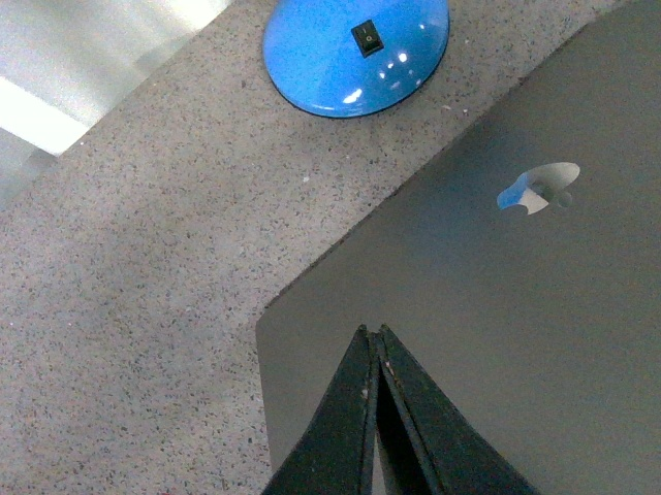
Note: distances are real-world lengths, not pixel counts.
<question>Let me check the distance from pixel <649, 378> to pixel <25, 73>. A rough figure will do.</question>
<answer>17 inches or so.</answer>
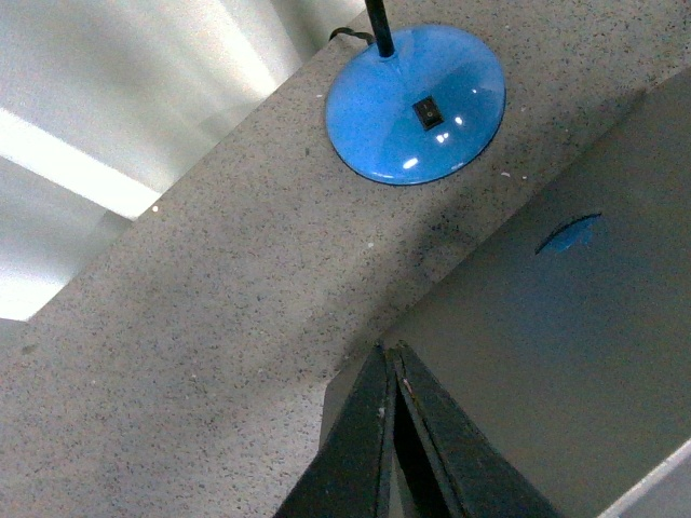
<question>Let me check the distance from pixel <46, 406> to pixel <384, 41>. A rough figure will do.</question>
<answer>16 inches or so.</answer>
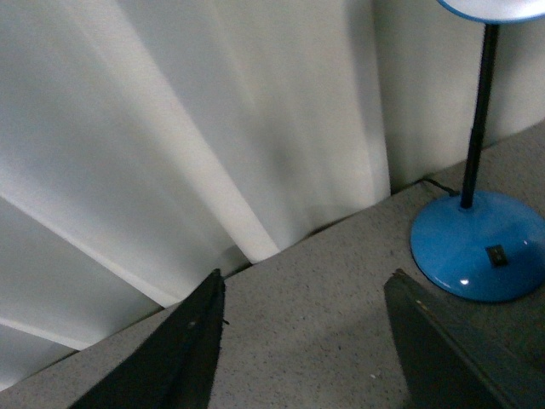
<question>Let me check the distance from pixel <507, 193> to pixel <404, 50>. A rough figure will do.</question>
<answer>9 inches or so.</answer>
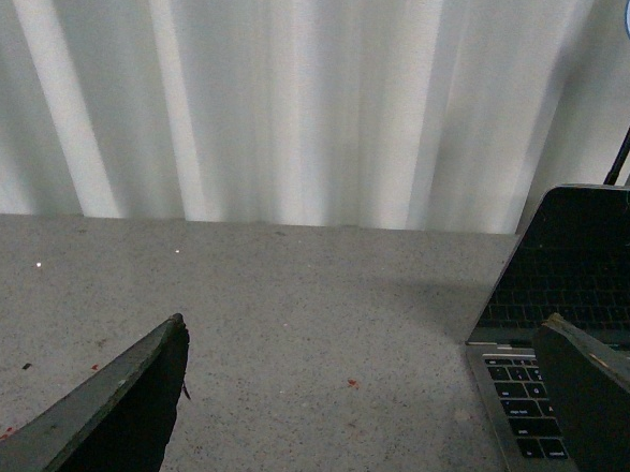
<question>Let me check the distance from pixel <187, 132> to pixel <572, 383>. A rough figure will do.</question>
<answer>22 inches or so.</answer>
